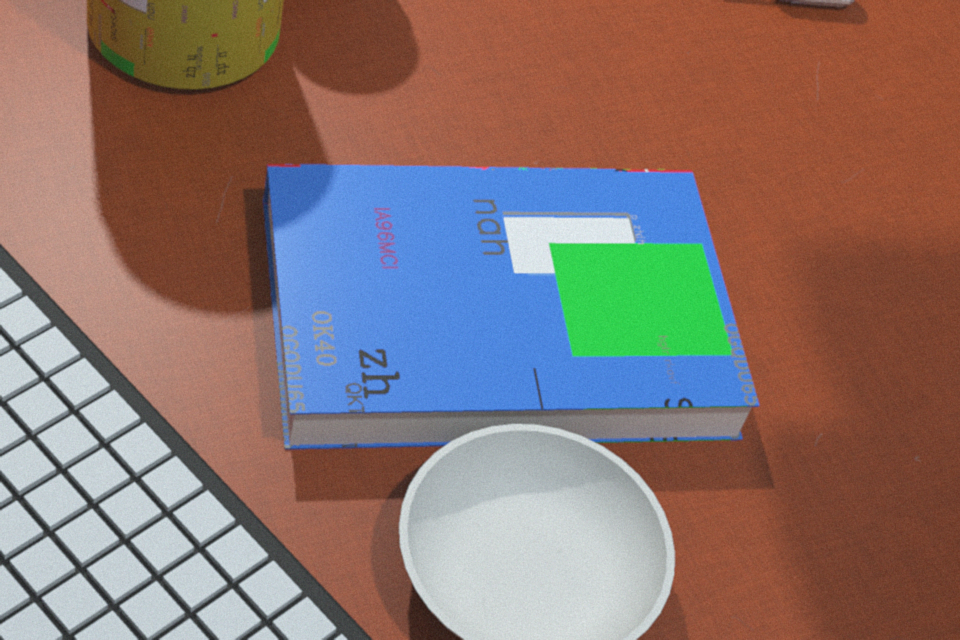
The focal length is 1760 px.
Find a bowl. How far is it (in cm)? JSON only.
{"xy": [536, 538], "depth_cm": 68.1}
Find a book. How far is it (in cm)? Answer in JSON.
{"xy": [498, 305], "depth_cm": 72.3}
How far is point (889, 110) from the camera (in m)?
0.88
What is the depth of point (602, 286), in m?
0.74
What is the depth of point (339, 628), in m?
0.63
